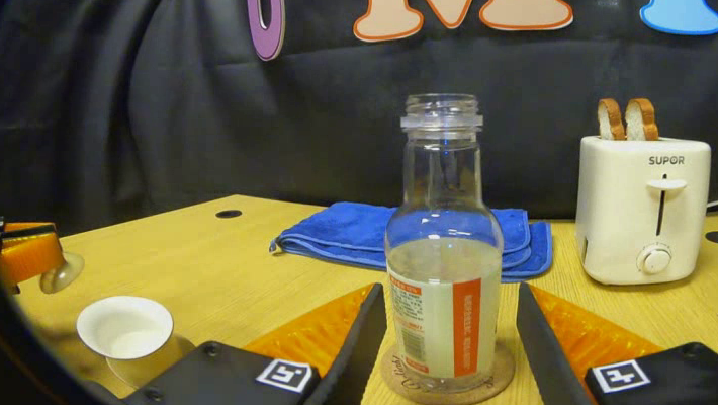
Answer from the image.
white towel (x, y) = not in the image
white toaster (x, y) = (x=642, y=209)
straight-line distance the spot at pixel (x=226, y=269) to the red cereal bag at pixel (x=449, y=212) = not found
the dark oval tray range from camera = no dark oval tray in this image
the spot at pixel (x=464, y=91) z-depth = 483 mm
